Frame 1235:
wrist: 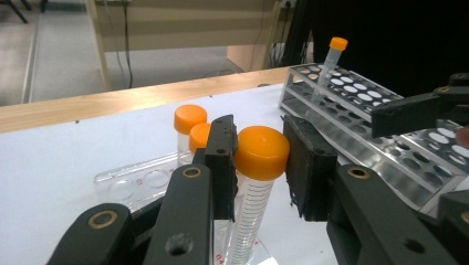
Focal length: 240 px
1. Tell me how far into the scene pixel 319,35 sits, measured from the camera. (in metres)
1.42
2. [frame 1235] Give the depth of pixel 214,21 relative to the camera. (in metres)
1.51
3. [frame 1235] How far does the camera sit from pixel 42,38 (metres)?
2.26
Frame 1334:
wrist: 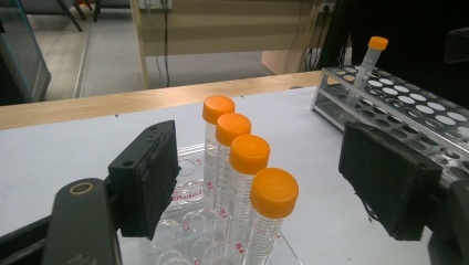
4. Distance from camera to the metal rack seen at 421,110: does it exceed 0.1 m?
Yes.
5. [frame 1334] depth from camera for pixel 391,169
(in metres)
0.08
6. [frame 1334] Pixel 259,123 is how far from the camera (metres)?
0.35
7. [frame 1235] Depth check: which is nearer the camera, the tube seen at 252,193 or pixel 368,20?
tube seen at 252,193
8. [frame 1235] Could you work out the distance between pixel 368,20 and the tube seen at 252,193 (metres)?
1.31
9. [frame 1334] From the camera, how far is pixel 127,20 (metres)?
3.35
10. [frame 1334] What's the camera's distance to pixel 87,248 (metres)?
0.04
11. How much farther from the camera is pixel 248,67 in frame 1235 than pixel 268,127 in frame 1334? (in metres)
1.67
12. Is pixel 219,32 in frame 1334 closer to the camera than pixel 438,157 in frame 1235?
No.
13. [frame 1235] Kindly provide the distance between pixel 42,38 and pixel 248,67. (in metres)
1.98
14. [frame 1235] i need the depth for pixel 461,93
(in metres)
0.15
